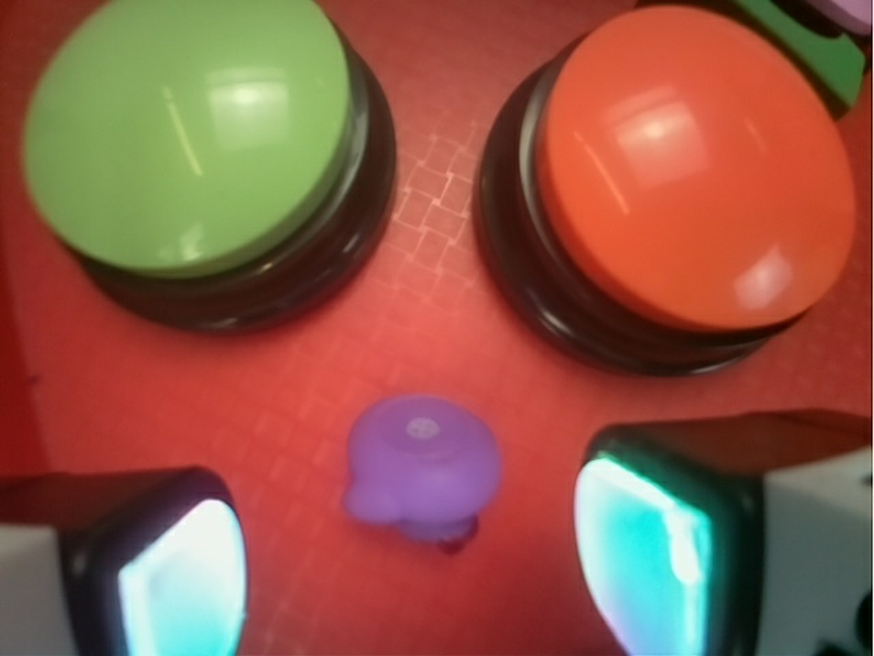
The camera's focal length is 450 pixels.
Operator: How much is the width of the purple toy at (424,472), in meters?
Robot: 0.030 meters.
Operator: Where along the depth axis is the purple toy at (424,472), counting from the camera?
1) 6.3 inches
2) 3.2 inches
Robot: 2
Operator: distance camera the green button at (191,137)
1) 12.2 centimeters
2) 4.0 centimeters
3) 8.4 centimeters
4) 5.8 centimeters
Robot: 3
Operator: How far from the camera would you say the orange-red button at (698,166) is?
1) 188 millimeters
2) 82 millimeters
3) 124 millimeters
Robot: 2
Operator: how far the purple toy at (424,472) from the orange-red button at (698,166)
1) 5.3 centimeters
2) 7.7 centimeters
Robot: 2
